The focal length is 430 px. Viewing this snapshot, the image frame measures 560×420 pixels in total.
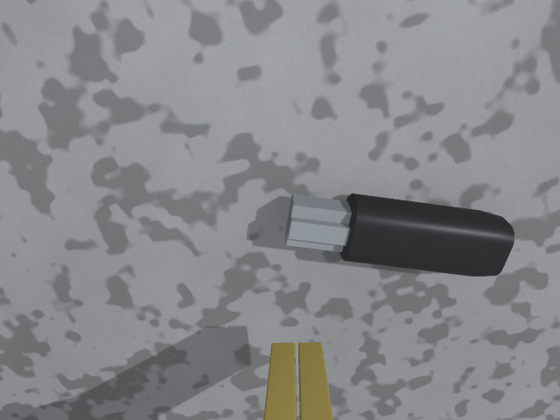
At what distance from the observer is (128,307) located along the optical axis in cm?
13.3

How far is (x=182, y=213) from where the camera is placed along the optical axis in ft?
0.39

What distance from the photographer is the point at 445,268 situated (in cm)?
11.0

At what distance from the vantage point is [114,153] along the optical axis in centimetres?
11.0

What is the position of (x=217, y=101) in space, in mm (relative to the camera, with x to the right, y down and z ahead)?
(-15, -26, 104)

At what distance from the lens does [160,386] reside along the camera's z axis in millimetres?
148

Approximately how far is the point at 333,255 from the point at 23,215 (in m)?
0.09

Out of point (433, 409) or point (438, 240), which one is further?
point (433, 409)

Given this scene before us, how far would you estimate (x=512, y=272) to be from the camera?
12.7cm

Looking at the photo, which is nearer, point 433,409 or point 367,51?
point 367,51

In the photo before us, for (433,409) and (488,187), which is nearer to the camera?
(488,187)

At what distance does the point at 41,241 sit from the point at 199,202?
0.05 meters

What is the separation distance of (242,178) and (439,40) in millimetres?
57

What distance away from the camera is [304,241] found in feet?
0.36

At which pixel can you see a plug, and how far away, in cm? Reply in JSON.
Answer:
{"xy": [402, 234], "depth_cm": 10.5}

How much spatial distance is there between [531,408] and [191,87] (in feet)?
0.52

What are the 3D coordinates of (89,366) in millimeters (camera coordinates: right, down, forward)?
(-64, 52, 144)

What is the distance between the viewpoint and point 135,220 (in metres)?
0.12
